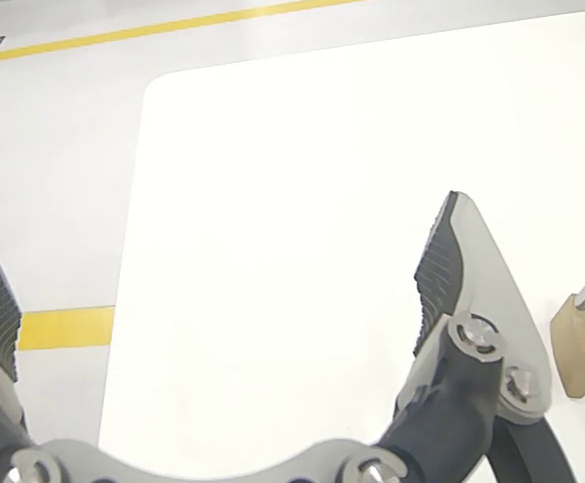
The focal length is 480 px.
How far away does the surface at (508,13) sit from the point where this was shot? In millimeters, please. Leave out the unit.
1820
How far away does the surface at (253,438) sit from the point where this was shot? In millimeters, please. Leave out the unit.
277
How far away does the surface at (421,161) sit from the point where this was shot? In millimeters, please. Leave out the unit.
398
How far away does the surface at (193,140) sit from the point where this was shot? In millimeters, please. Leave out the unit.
424
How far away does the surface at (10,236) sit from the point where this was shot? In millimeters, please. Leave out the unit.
1334
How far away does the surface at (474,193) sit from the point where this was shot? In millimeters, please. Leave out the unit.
374
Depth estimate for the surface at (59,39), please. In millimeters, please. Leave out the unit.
2077
